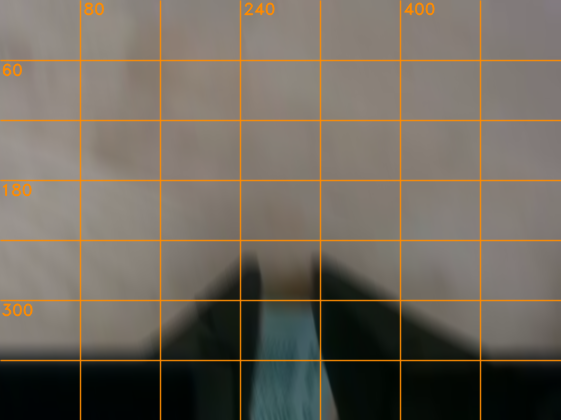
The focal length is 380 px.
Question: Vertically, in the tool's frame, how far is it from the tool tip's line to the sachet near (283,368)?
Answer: 0.022 meters down in the tool frame.

